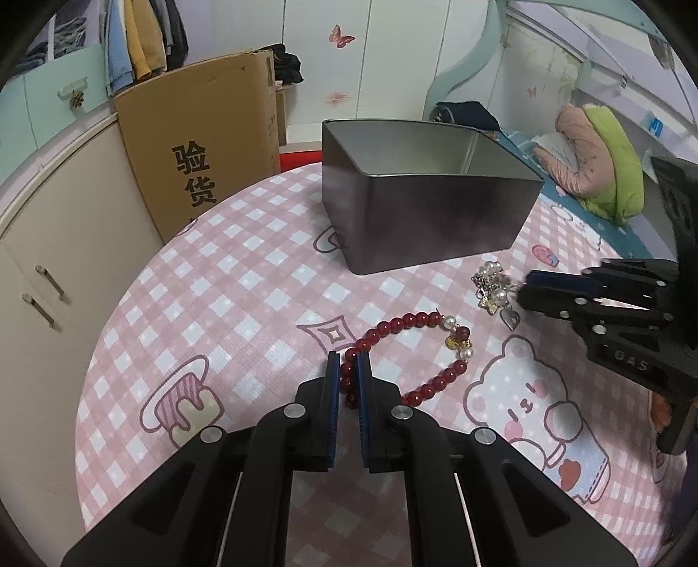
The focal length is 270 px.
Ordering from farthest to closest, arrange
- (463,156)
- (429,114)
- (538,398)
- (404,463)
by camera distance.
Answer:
1. (429,114)
2. (463,156)
3. (538,398)
4. (404,463)

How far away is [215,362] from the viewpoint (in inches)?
4.97

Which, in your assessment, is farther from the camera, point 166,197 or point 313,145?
point 313,145

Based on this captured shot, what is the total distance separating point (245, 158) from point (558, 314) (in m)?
0.79

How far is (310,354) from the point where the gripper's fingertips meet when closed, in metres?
0.02

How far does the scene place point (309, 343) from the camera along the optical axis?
5.43 inches

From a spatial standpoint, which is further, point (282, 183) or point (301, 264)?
point (282, 183)

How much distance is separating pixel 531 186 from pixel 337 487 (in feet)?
0.69

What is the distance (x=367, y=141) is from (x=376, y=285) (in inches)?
4.57

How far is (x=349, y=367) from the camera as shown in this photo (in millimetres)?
124

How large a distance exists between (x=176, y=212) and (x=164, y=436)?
34.37 inches

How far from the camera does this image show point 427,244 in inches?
6.38

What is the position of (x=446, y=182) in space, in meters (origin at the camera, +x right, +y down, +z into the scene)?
(0.049, -0.057, 0.125)

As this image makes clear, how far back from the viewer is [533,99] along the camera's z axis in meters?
1.11

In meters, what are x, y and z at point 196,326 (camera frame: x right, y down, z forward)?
(-0.090, 0.019, 0.138)

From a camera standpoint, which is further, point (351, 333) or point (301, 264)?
point (301, 264)

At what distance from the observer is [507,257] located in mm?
190

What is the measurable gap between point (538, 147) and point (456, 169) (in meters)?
1.45

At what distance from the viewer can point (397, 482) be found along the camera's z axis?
3.81 inches

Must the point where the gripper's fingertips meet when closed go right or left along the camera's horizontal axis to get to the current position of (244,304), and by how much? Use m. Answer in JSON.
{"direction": "left", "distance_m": 0.061}

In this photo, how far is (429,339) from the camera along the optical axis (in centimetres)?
14.3

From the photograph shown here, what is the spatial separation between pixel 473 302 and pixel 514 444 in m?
0.09

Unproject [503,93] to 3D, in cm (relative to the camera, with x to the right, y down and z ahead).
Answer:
(93.6, -122.1, 111.1)

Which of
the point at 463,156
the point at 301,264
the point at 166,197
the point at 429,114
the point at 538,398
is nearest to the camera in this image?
the point at 538,398

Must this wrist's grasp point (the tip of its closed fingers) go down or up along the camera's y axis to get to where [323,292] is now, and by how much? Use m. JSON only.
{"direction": "up", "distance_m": 0.035}

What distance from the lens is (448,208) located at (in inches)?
5.56

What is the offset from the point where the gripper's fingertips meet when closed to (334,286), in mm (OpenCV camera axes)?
(-9, -38, 31)
